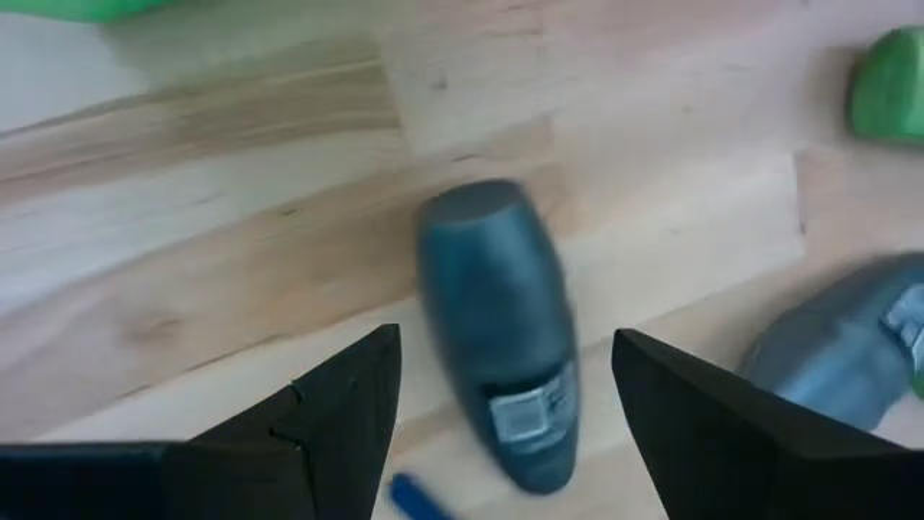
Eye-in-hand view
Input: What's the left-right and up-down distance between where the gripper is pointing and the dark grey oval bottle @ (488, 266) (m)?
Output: left: 0.004 m, then up: 0.012 m
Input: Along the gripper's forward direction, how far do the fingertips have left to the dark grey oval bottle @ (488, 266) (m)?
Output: about 0.022 m
